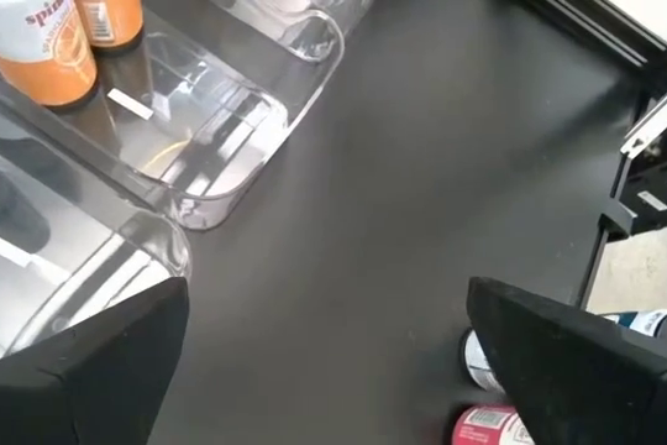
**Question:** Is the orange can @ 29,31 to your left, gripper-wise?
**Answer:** Yes

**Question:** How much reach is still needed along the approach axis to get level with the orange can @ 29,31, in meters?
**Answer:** The orange can @ 29,31: 0.172 m.

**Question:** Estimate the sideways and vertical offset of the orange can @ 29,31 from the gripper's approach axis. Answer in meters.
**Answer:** Go 0.172 m left and 0.085 m up.

